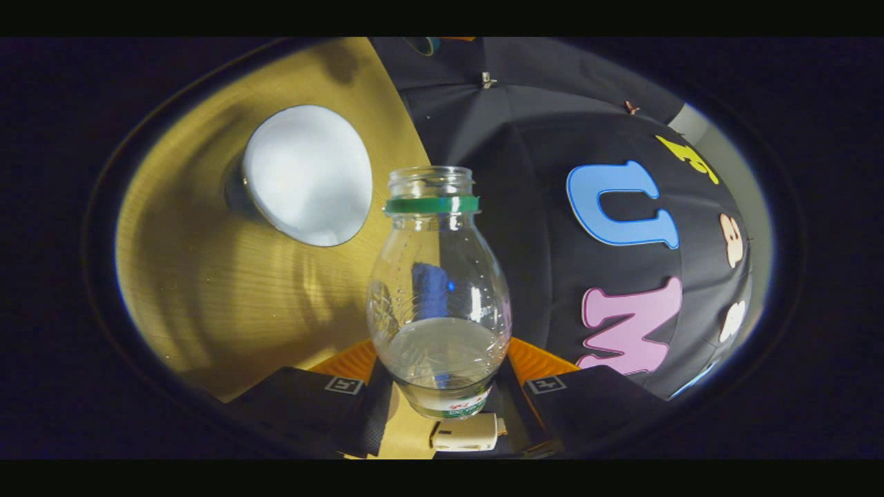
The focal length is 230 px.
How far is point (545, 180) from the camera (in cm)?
59.6
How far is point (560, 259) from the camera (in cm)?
53.3
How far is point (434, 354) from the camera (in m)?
0.087
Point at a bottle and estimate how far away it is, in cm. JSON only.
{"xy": [440, 318], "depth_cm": 8.4}
